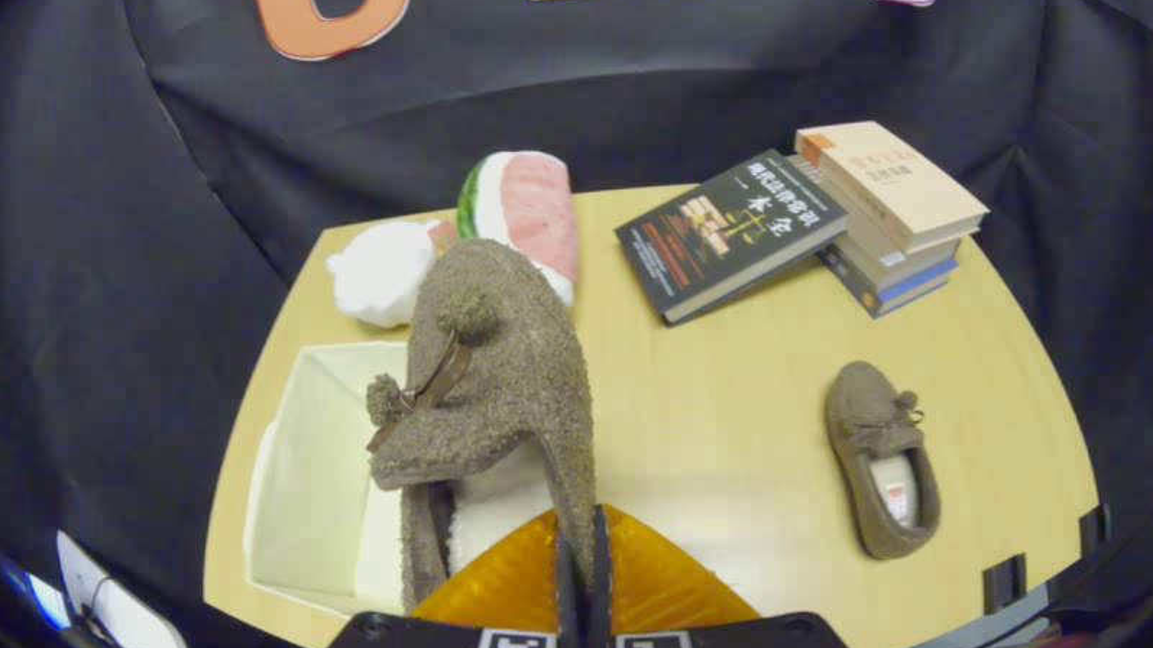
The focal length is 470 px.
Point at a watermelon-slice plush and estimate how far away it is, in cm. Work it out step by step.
Pixel: (514, 213)
Edge pixels: (457, 228), (576, 228)
Size in pixels = 576 - 457 = 119 px
Real size ≈ 14.9 cm
Depth = focal length * real size / size in pixels = 470 * 14.9 / 119 = 58.8 cm
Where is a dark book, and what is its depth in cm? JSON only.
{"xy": [752, 220], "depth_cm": 54.5}
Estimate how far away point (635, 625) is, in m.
0.071
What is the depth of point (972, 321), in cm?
49.0
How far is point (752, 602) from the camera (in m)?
0.312
